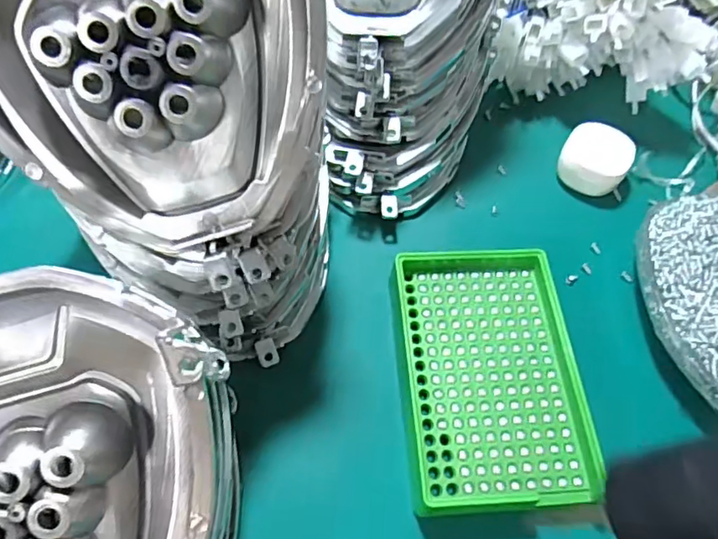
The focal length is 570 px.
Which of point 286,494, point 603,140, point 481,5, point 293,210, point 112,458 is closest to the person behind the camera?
point 112,458

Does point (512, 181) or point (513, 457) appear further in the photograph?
point (512, 181)

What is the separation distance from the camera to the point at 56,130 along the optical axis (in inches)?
8.12

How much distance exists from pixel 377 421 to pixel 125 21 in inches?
8.65

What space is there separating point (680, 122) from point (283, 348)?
347 millimetres

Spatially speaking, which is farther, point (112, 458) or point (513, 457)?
point (513, 457)

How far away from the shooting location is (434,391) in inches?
11.79

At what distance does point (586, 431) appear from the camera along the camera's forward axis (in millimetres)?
281

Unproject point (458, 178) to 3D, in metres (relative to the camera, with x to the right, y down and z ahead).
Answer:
(0.069, -0.063, 0.391)

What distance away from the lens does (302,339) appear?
1.056 ft

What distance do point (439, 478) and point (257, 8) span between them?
0.223 metres

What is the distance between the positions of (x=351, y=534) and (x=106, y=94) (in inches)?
8.88

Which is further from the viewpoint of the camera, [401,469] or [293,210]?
[401,469]

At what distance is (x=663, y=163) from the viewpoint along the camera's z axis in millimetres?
410

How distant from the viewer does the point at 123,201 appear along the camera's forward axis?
0.214 metres

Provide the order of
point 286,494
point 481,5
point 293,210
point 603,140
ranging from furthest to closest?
point 603,140
point 481,5
point 286,494
point 293,210

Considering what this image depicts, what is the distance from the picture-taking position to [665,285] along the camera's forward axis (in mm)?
319

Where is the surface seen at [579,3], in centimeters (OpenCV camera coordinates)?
(14.1, -17.0, 36.2)

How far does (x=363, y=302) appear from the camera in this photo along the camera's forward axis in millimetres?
340

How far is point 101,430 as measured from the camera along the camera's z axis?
18.0 cm

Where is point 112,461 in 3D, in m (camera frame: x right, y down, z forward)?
(-0.079, 0.061, 0.181)

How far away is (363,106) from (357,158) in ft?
0.104

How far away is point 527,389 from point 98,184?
0.754ft
